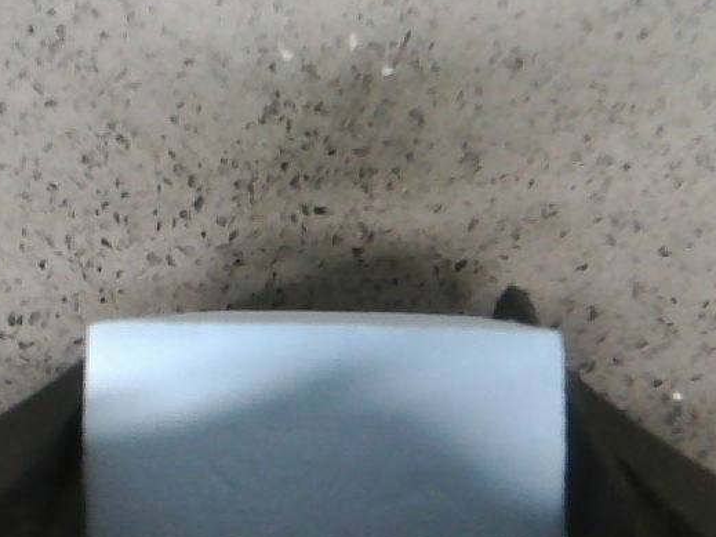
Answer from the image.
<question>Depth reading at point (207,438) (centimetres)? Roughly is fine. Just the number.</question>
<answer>8</answer>
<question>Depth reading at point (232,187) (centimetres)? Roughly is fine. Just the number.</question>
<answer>15</answer>
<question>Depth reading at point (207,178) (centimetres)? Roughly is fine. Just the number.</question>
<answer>15</answer>
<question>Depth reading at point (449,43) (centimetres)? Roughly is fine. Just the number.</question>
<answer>15</answer>
